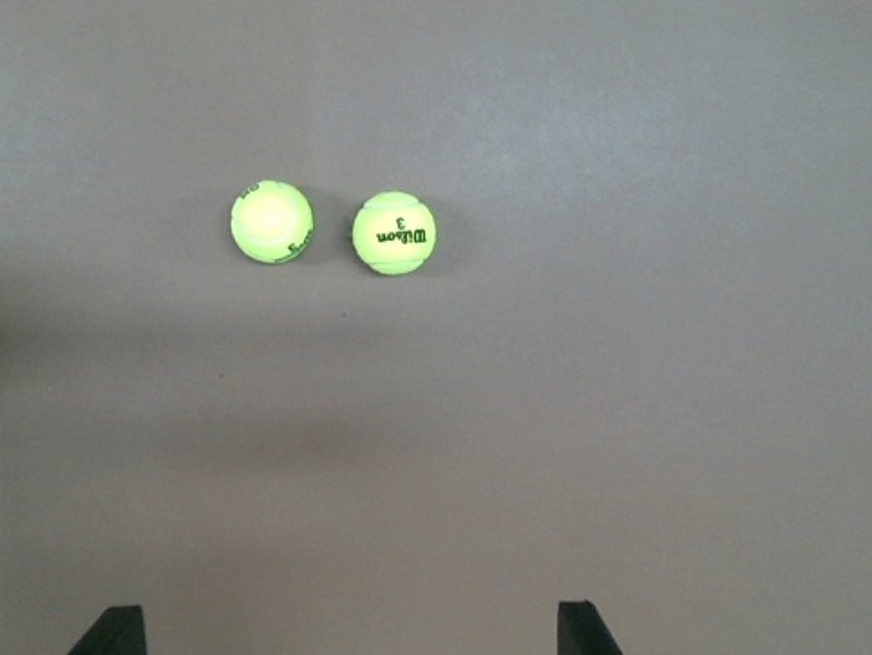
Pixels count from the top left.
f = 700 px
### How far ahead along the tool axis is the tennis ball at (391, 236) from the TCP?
407 mm.

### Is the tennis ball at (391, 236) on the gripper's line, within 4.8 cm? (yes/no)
No.

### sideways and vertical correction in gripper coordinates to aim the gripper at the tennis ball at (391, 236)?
Right by 9 mm; up by 112 mm.

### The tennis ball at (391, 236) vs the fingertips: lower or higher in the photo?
Higher.

